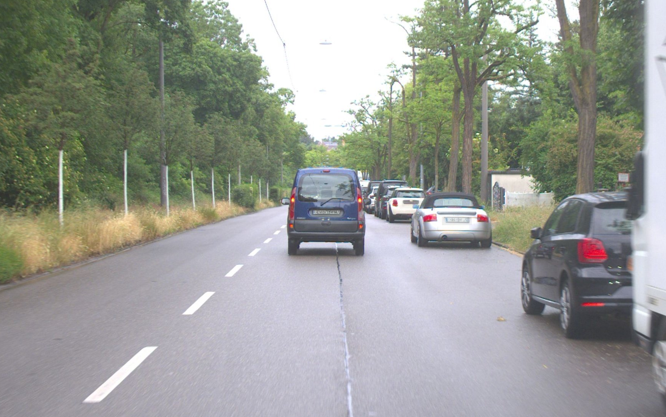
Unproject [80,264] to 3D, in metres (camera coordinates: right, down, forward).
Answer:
(-4.76, 1.05, 24.72)

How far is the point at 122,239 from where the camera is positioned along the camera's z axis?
3032 centimetres

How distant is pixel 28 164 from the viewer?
48.0 meters

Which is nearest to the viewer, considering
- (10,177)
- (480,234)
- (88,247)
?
(88,247)

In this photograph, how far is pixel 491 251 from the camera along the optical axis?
28.7 meters

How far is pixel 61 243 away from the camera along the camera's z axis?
24.4 metres

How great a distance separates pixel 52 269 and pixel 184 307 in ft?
25.0

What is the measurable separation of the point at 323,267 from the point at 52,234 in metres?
4.72

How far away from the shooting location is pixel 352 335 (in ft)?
43.1

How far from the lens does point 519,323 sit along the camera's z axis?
1413cm

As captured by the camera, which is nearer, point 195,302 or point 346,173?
point 195,302

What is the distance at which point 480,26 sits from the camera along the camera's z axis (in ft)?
157

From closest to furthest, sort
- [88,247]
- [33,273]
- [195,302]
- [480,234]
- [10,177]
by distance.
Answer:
[195,302], [33,273], [88,247], [480,234], [10,177]

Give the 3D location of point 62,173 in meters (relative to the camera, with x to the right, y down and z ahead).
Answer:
(-10.13, -1.31, 48.92)

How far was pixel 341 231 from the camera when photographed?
2640cm

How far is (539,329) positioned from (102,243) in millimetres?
15784

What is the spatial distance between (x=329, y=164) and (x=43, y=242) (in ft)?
21.3

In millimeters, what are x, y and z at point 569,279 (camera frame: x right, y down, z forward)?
(2378, 711, 13185)

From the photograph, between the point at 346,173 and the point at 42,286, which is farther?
the point at 346,173

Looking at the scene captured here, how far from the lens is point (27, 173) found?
48156mm

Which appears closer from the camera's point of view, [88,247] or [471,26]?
[88,247]

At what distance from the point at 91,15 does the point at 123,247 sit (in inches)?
1499

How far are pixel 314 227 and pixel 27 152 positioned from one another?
24.7 meters
